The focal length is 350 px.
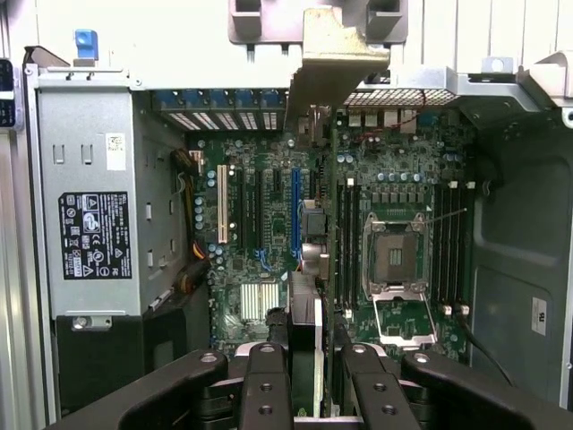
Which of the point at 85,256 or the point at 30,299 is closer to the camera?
the point at 85,256

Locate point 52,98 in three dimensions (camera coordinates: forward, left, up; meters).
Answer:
(0.246, 0.164, 0.086)

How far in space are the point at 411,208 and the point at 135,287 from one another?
301 mm

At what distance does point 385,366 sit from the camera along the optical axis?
0.105 meters

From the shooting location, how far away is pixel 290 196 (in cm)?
40.0

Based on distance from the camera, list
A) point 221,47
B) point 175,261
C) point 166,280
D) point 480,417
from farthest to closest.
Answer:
point 221,47
point 175,261
point 166,280
point 480,417

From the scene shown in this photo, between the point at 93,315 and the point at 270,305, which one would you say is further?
the point at 270,305

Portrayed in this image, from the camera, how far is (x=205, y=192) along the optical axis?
0.395 metres

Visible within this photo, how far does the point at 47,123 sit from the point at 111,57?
7.80 inches

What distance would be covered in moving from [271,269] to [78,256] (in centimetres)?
20.5

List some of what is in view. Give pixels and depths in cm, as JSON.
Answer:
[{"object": "gpu", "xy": [307, 327], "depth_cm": 12.2}, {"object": "pale metal bracket", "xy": [336, 58], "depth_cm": 9.2}]

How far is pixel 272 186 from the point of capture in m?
0.399

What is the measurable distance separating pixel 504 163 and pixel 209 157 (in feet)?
1.017

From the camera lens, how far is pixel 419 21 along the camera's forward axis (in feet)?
1.340

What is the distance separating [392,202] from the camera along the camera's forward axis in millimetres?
404

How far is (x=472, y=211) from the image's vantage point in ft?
1.333

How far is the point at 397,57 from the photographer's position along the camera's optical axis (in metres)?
0.410

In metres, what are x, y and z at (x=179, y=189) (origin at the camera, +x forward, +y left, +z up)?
(0.356, 0.107, 0.030)
